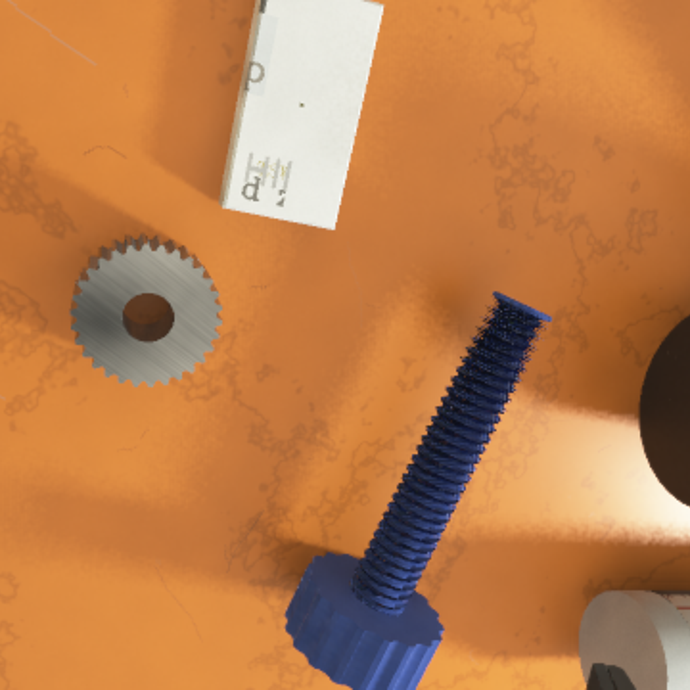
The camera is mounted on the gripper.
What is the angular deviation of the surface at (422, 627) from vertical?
0 deg.
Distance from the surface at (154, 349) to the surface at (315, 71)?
9 cm.
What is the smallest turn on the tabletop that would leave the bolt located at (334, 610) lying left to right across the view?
64 deg.
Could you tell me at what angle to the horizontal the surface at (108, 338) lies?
0 deg.
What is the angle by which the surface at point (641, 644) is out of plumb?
0 deg.
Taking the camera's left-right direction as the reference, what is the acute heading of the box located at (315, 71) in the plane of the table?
77 deg.
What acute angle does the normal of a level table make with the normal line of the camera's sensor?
24 deg.
